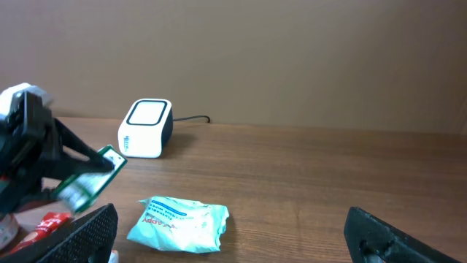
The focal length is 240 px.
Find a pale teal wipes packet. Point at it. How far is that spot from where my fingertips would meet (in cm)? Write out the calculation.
Where the fingertips would meet: pixel (230, 217), depth ≈ 9.5 cm
Pale teal wipes packet: pixel (180, 225), depth ≈ 28.7 cm
Forward = object depth - fingertip depth = 28.7 - 9.5 = 19.2 cm
Right of the fingertips ≈ -6.1 cm
Down from the fingertips ≈ 8.0 cm
Total distance = √(forward² + right² + down²) = √(19.2² + (-6.1)² + 8.0²) = 21.7 cm
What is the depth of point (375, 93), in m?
0.565
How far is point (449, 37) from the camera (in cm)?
49.6
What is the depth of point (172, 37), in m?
0.555
